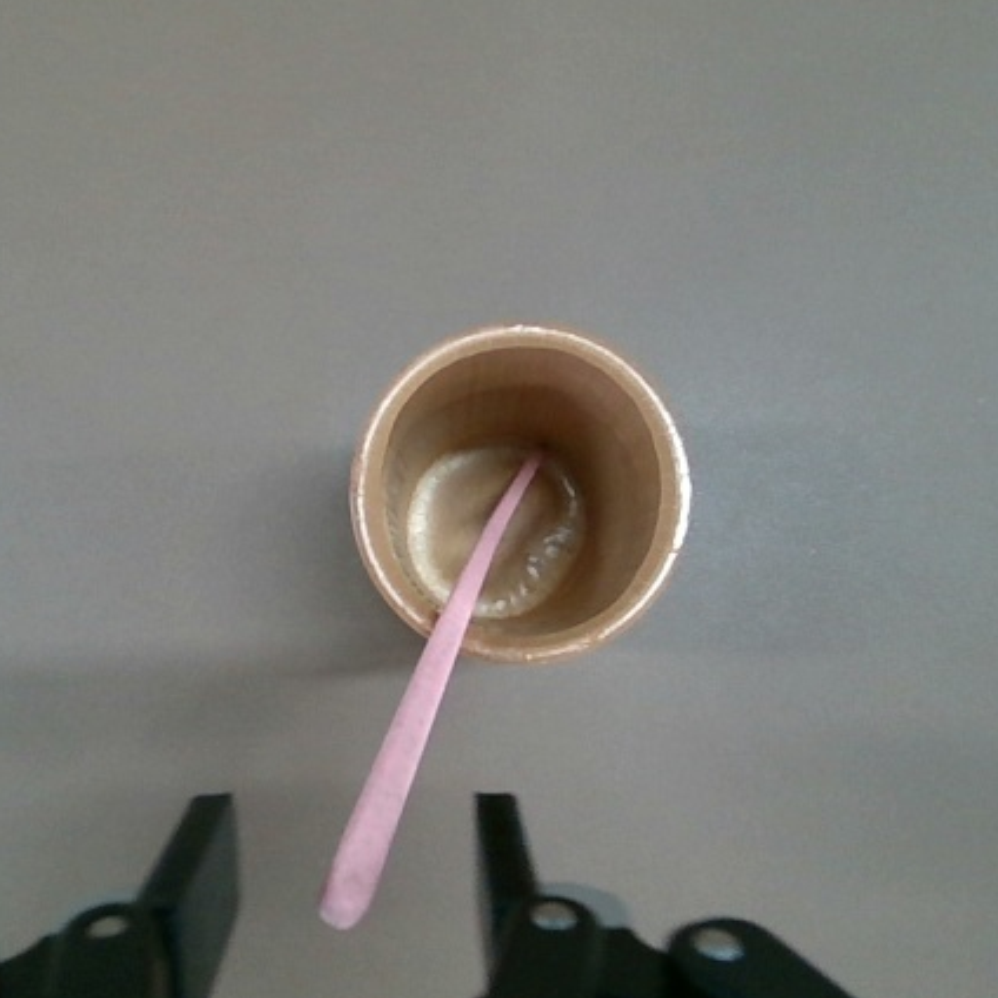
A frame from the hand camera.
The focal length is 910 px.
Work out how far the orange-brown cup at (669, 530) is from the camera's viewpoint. Roughly 0.202 metres.
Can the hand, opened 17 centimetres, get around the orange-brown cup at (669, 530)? Yes.
